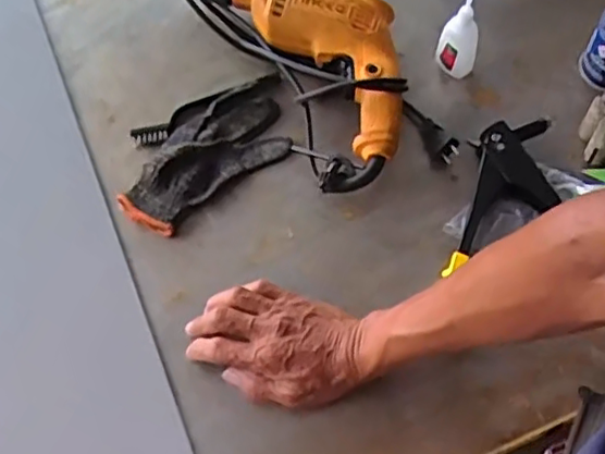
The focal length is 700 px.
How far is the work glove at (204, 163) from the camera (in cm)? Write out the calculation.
Edge pixels: (124, 213), (280, 106)
True span ≈ 18.7 cm
Apparent span = sqrt((280 - 124)^2 + (213 - 106)^2) = 189 px
Depth = focal length * true span / apparent span = 700 * 18.7 / 189 = 69.3 cm
